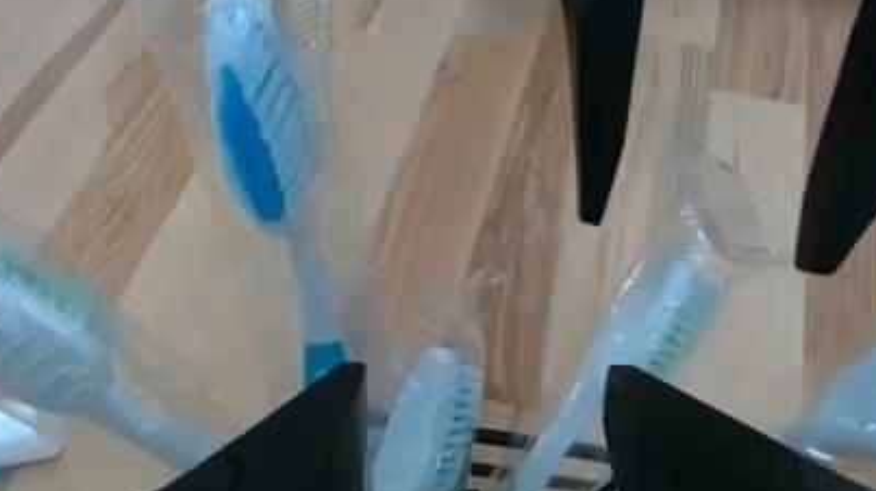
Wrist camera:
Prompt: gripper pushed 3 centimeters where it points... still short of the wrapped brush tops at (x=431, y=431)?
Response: no

